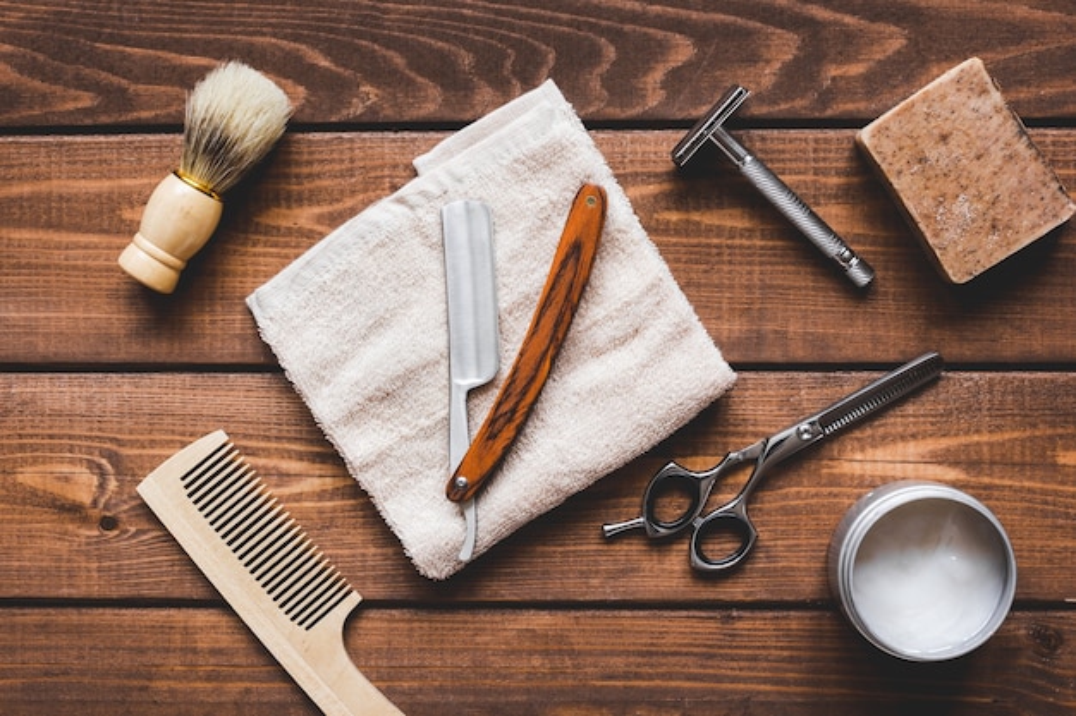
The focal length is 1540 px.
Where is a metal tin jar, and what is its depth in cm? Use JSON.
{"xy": [922, 570], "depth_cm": 65.6}
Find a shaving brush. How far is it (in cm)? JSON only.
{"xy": [207, 169], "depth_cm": 64.9}
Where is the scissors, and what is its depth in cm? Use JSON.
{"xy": [764, 459], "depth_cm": 66.7}
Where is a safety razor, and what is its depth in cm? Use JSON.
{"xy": [770, 186], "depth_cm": 66.1}
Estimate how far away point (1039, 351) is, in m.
0.679
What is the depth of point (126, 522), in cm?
68.0
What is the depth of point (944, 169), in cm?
65.5
